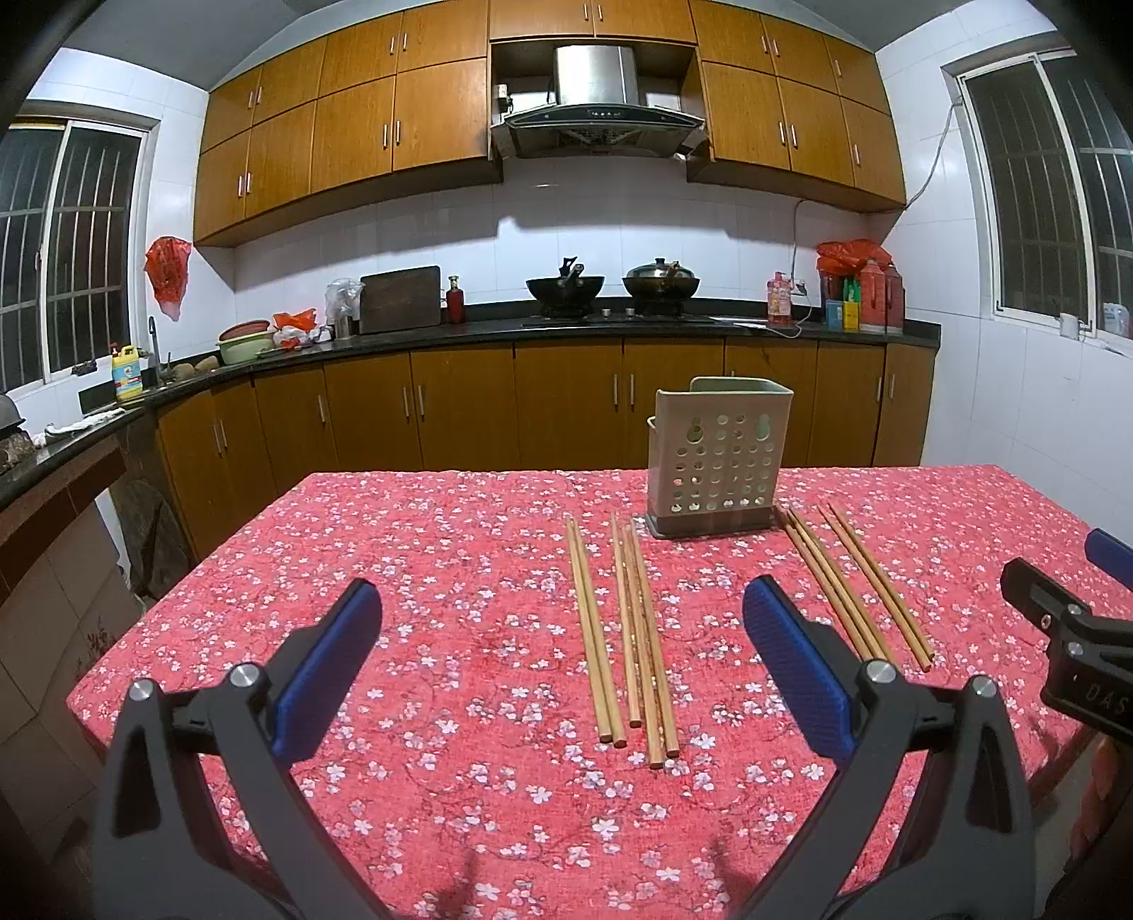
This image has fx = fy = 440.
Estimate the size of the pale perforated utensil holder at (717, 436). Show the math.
Real size ≈ 16.0 cm
Opposite edges: (718, 534), (720, 377)
Apparent size = sqrt((720 - 718)^2 + (534 - 377)^2) = 157 px
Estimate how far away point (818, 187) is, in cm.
154.0
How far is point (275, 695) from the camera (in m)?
0.062
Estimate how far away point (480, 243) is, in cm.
187.2
